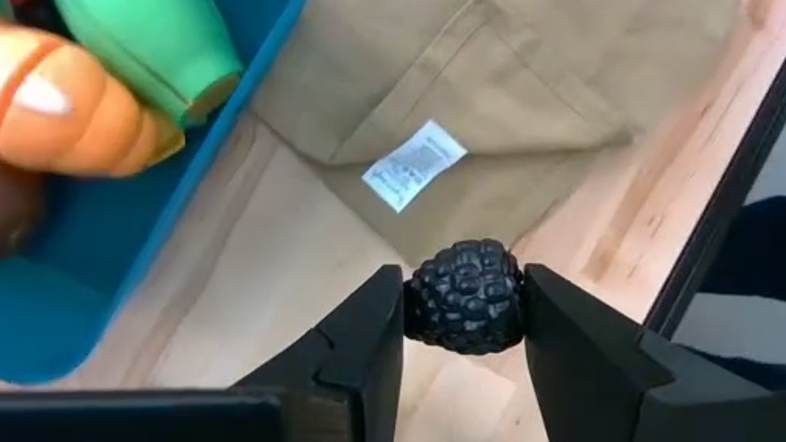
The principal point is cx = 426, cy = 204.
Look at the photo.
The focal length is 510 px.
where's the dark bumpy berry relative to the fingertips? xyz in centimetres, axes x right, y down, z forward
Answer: (-0.2, -0.3, -1.0)
